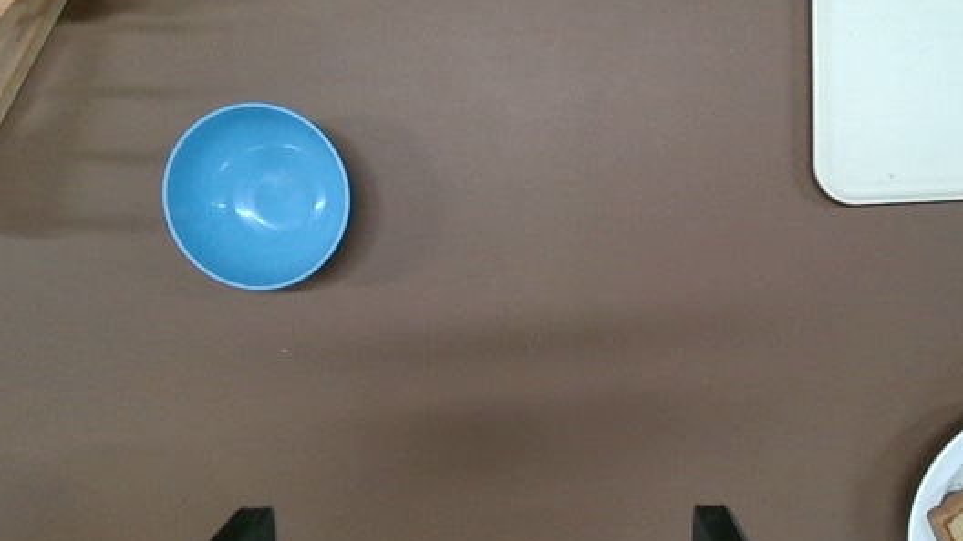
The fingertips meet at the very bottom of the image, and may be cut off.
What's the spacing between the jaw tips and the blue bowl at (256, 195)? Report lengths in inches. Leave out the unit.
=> 17
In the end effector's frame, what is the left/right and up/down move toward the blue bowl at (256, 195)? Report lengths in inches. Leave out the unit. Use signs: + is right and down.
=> (-8, -3)
